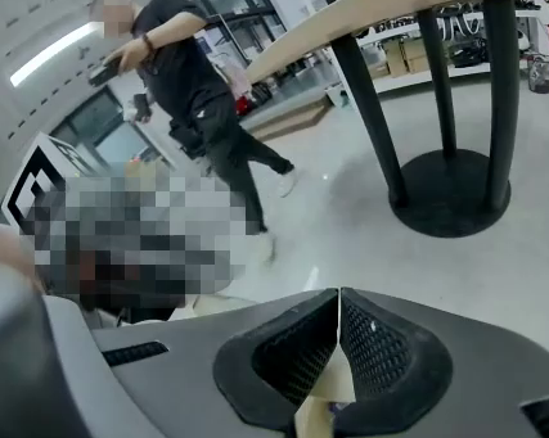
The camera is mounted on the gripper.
The z-distance from the camera to point <325, 157> is 57.0 in.
Relative to the camera, point <364, 210> sits at a depth of 35.2 in.
Point <257, 45> is at a depth of 180.4 in.
